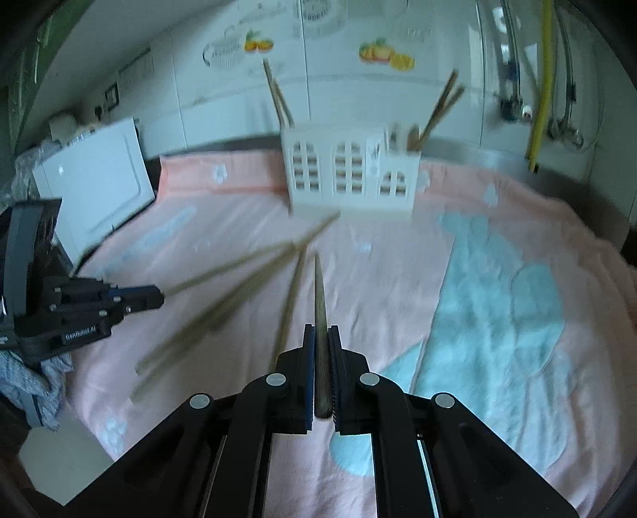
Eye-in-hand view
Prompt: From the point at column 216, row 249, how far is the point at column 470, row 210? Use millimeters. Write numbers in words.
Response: four hundred thirty-three millimetres

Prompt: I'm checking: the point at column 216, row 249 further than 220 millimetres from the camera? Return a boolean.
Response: true

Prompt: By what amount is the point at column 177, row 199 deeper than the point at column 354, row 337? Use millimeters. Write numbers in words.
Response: three hundred ten millimetres

